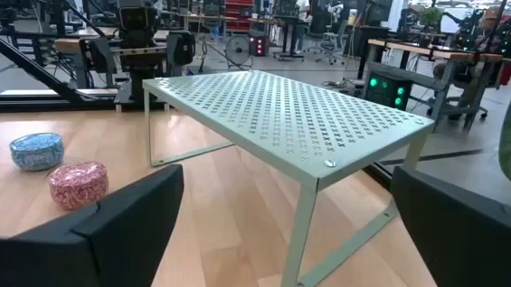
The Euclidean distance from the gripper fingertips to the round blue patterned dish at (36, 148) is 45cm.
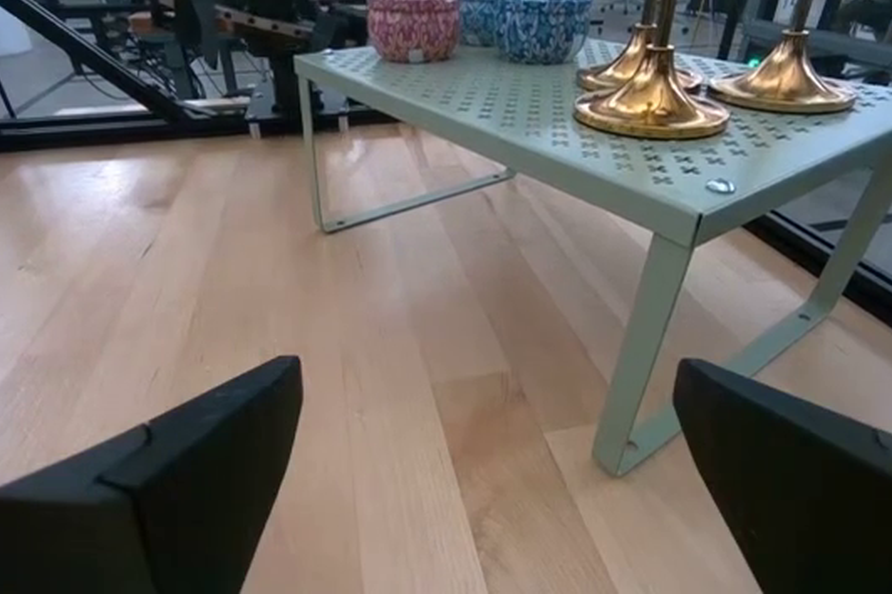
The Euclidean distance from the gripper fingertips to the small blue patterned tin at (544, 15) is 31cm.
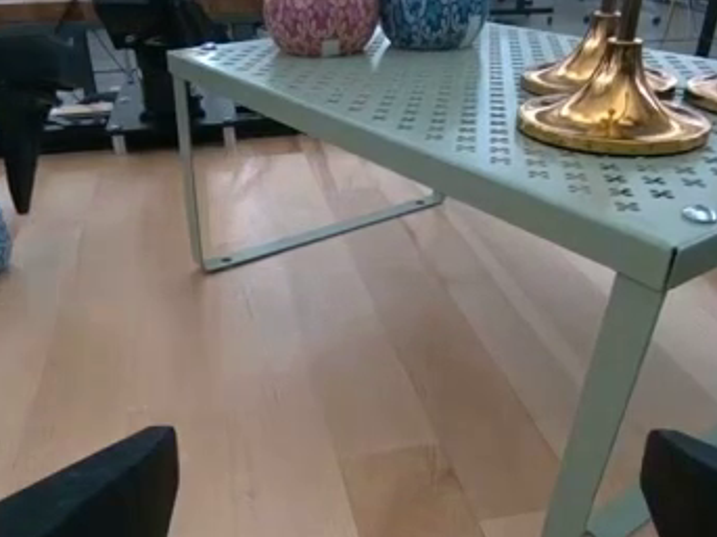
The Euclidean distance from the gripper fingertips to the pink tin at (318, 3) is 31cm.
